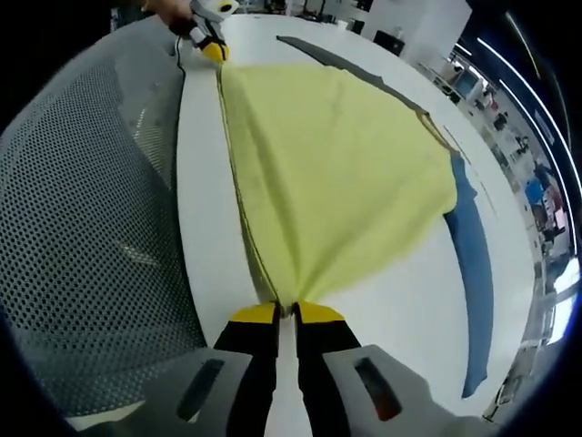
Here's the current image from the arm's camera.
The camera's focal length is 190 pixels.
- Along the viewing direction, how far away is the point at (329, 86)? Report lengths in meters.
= 0.254
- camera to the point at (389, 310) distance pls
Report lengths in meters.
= 0.130
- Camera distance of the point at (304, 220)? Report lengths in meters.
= 0.149
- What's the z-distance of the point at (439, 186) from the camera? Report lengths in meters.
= 0.202
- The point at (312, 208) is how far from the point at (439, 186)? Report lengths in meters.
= 0.200
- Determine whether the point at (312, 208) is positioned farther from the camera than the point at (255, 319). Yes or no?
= yes
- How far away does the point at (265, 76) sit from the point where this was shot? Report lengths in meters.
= 0.241
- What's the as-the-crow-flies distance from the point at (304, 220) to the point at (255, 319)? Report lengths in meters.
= 0.084
